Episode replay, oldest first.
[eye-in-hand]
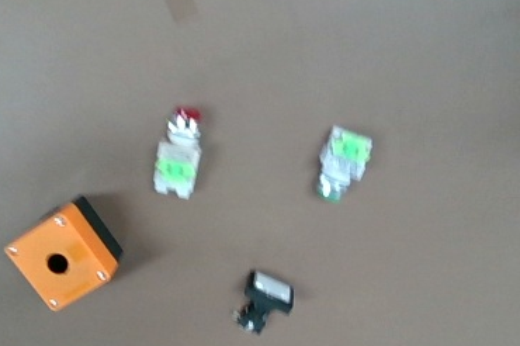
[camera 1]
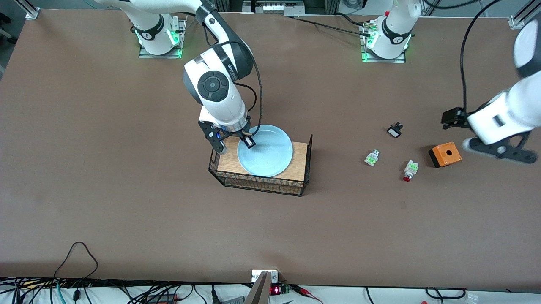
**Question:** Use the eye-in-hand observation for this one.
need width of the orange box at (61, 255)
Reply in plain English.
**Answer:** A grasp on the orange box at (61, 255) requires a jaw opening of about 90 millimeters.

